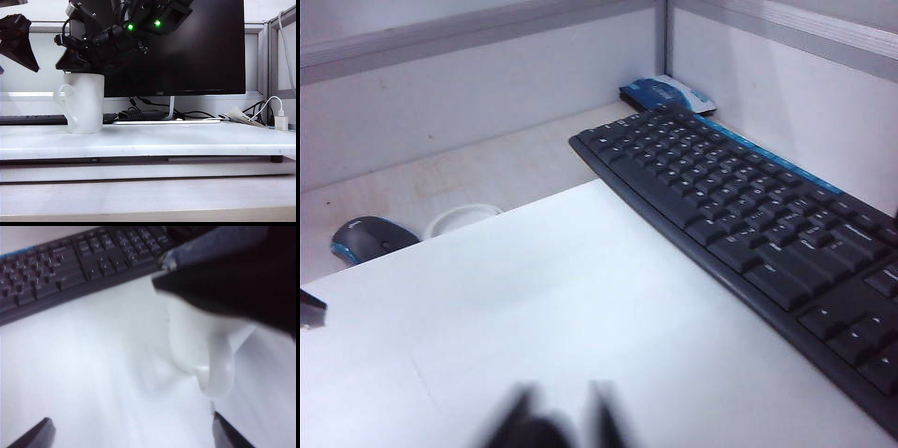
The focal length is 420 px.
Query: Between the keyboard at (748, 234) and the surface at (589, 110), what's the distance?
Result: That's roughly 42.5 cm.
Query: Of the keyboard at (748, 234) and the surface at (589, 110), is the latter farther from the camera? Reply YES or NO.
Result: YES.
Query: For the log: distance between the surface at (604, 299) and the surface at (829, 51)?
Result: Just about 33.8 cm.
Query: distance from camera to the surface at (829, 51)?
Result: It's 42.2 cm away.
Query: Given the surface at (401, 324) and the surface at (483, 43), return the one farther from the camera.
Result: My answer is the surface at (483, 43).
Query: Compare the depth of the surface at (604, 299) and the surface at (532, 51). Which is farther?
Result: I think the surface at (532, 51).
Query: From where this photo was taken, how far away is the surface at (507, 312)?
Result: 30.2 cm or so.
